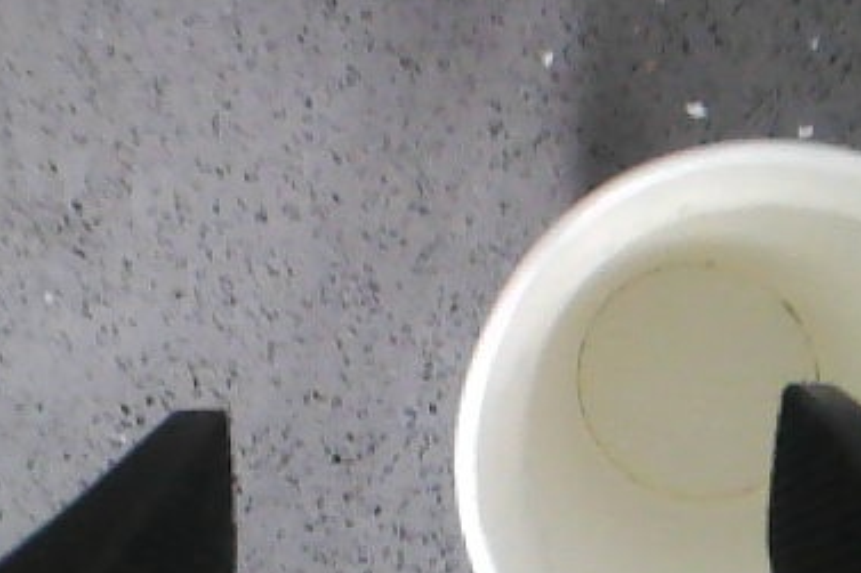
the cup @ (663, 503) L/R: right
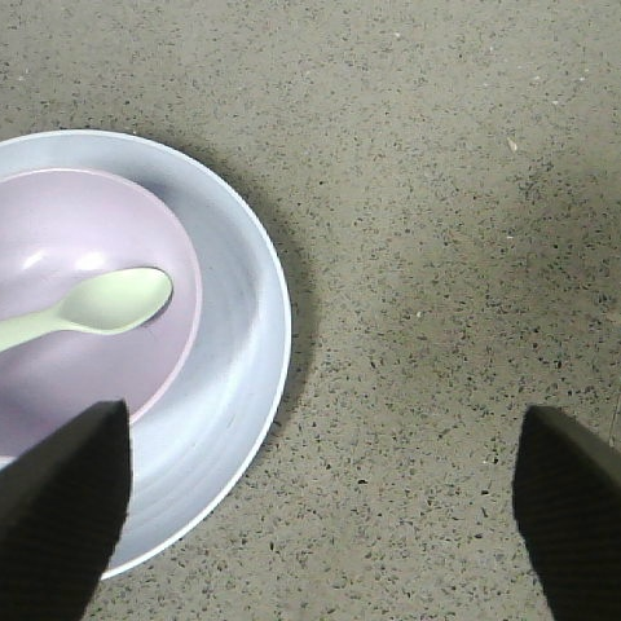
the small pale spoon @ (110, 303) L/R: left
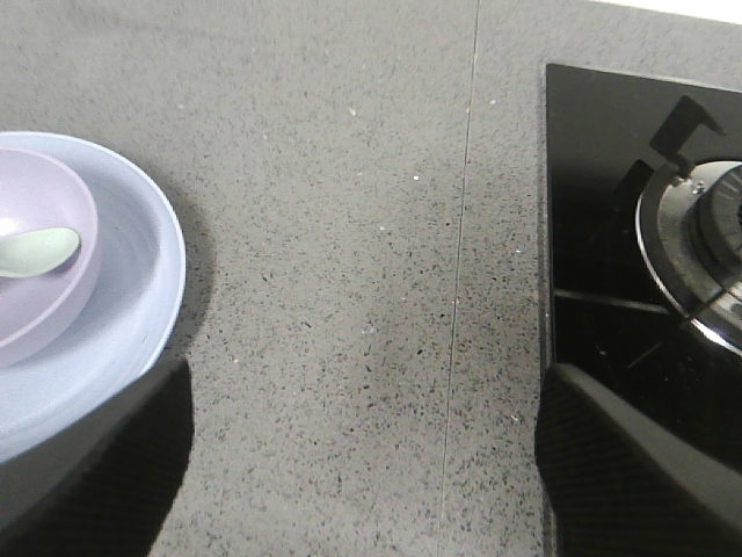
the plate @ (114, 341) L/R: left
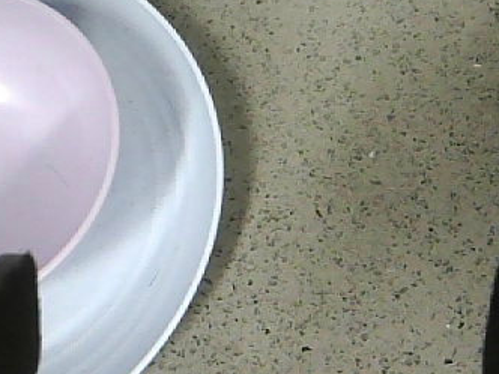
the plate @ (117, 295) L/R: left
